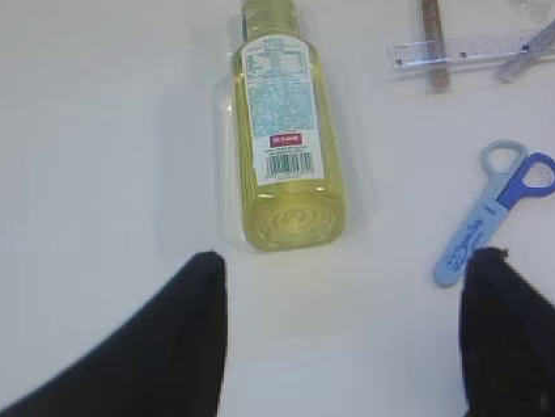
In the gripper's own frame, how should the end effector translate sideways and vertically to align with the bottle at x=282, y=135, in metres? Move 0.033 m left and 0.066 m down.
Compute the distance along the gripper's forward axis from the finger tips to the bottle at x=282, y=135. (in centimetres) That'd be 24.2 cm.
